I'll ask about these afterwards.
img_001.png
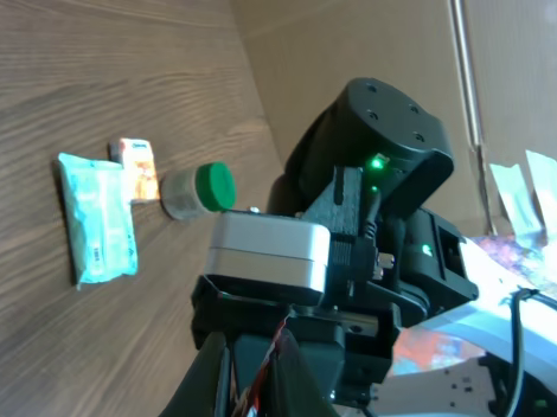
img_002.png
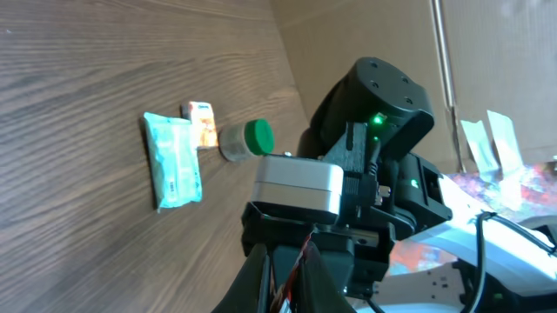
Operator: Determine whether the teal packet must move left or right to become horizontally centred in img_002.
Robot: right
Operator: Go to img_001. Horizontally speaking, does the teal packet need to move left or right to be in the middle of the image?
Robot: right
